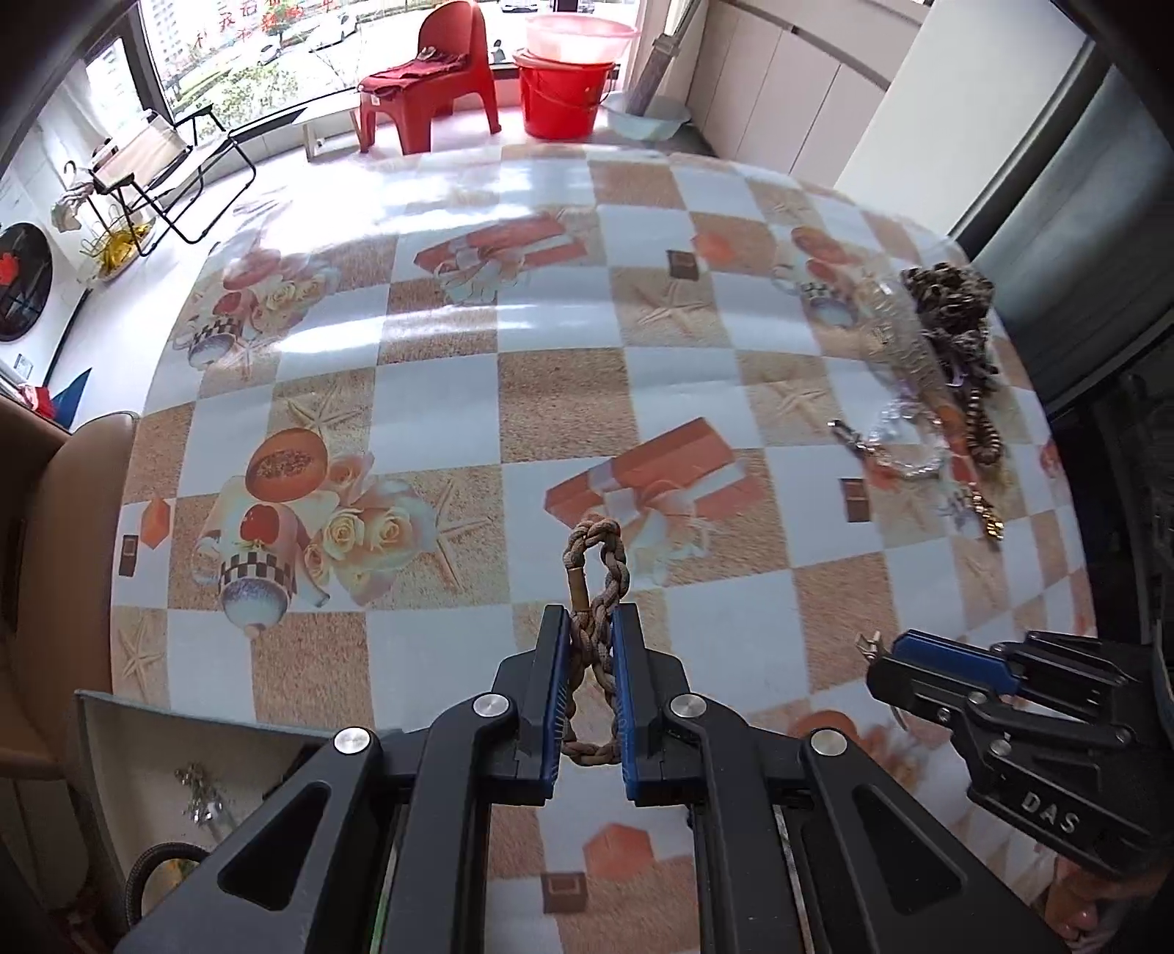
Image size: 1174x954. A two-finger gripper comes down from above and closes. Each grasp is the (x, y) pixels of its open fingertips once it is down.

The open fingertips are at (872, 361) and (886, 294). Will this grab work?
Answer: Yes

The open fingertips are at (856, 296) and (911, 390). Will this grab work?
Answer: Yes

